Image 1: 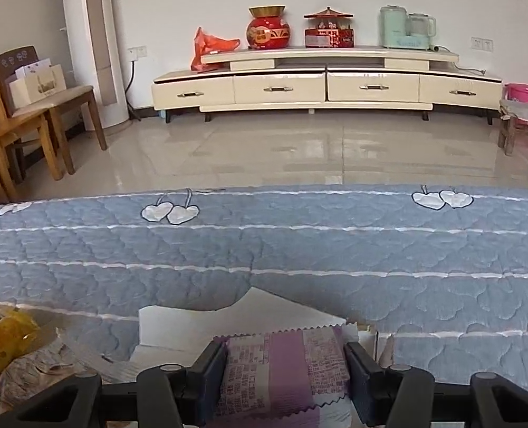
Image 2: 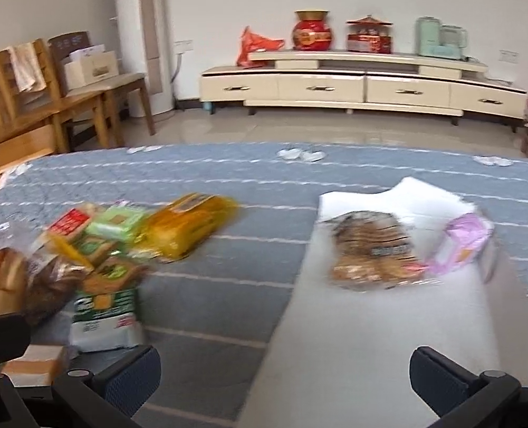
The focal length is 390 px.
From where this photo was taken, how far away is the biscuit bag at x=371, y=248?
~0.29 m
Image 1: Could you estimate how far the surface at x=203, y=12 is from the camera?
~2.36 m
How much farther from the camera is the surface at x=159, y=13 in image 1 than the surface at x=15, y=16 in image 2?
0.69 m
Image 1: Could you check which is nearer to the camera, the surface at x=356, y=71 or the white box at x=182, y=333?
the white box at x=182, y=333
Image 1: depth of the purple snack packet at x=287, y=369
~0.12 m
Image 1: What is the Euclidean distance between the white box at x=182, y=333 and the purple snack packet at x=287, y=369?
~0.15 m
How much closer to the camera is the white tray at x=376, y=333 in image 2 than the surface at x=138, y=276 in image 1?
0.06 m
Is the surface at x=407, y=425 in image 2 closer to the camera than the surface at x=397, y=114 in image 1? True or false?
true
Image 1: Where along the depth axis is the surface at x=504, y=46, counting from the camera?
~2.06 m
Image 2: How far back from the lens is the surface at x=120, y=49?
~2.57 m
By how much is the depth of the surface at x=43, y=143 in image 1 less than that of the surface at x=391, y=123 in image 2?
0.55 m
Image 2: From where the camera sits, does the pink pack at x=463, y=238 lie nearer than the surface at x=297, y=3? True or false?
true
